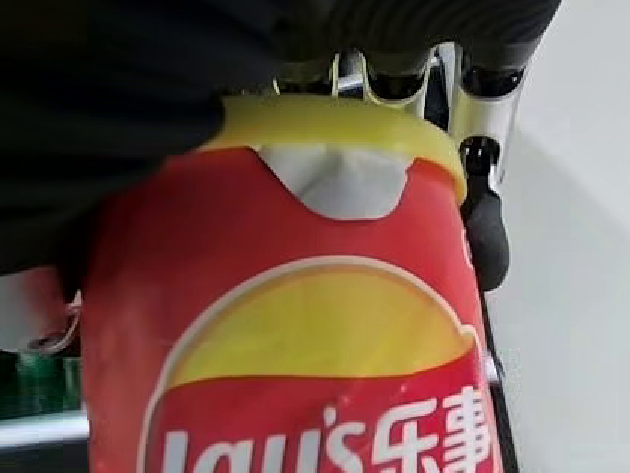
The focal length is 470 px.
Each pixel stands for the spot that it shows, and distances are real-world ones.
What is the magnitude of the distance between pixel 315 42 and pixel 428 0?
0.018 m

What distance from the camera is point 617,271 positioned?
69.5 centimetres

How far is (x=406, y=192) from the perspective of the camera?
0.259ft

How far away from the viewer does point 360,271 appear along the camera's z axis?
7.2 cm

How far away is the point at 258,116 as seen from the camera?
7.7 centimetres

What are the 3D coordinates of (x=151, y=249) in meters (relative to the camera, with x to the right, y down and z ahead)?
(-0.025, 0.002, 0.075)

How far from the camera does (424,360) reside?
2.80 inches

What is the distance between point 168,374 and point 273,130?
0.040m

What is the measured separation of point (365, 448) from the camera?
66mm

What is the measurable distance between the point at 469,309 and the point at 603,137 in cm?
75.6

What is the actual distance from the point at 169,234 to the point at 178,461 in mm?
33

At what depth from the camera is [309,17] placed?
61 mm

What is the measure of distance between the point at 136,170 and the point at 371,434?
49 millimetres

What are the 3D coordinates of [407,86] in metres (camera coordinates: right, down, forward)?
(0.022, -0.036, 0.113)

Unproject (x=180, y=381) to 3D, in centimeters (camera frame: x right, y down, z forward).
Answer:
(-1.9, 2.1, 6.9)

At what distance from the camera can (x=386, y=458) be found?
0.067 meters

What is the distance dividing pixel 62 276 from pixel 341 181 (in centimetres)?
5.1

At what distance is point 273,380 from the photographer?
0.068 metres
